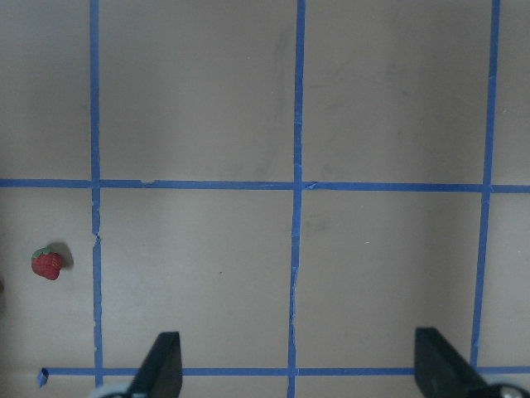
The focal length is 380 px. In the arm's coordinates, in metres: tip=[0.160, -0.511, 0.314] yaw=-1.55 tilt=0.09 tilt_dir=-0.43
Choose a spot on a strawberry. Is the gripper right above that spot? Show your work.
Strawberry: at (46, 263)
Spot straight below the gripper: (269, 241)
Offset right in the image ≈ -0.255 m
Offset up in the image ≈ -0.016 m
Image right, in the arm's axes = (cos(yaw), sin(yaw)) = (cos(-1.55), sin(-1.55)) = (0.021, -1.000)
Image up, in the arm's axes = (-sin(yaw), cos(yaw)) = (1.000, 0.021)
Move = offset right × image right + offset up × image up = -0.255 × (0.021, -1.000) + (-0.016) × (1.000, 0.021) = (-0.021, 0.255) m
Goal = tip + move = (0.160, -0.511) + (-0.021, 0.255) = (0.139, -0.256) m
Distance to move = √((-0.021)² + 0.255²) = 0.256 m
Lined up (within 0.02 m)? 0.256 ≥ 0.02, so no
